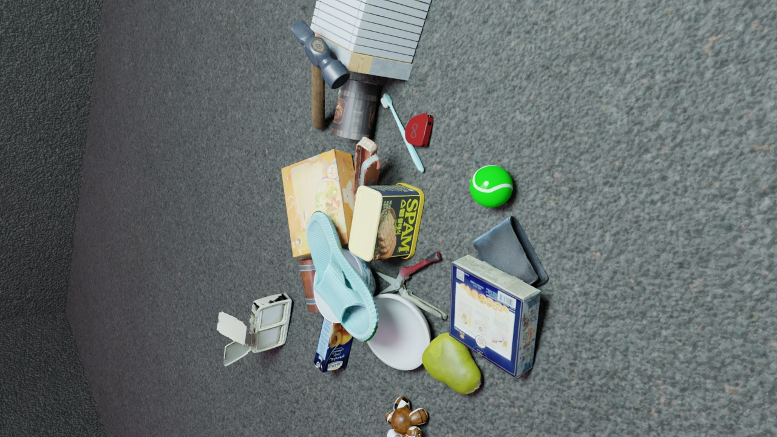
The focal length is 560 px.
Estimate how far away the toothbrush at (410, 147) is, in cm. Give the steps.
Opposite edges: (382, 94), (420, 172)
Actual span across the view ≈ 16.2 cm
Span in the image = √((420 - 382)² + (172 - 94)²) = 87 px
Distance from the camera = focal length · actual span / span in the image = 560 · 16.2 / 87 = 104.3 cm
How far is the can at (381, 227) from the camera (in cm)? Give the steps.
Opposite edges: (385, 185), (385, 259)
Actual span across the view ≈ 13.5 cm
Span in the image = 259 - 185 = 74 px
Distance from the camera = focal length · actual span / span in the image = 560 · 13.5 / 74 = 102.2 cm
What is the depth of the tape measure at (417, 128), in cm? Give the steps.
Opposite edges: (423, 113), (423, 147)
Actual span across the view ≈ 6.1 cm
Span in the image = 147 - 113 = 34 px
Distance from the camera = focal length · actual span / span in the image = 560 · 6.1 / 34 = 100.5 cm
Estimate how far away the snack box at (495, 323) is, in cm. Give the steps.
Opposite edges: (452, 262), (520, 376)
Actual span across the view ≈ 20.5 cm
Span in the image = √((520 - 452)² + (376 - 262)²) = 133 px
Distance from the camera = focal length · actual span / span in the image = 560 · 20.5 / 133 = 86.3 cm
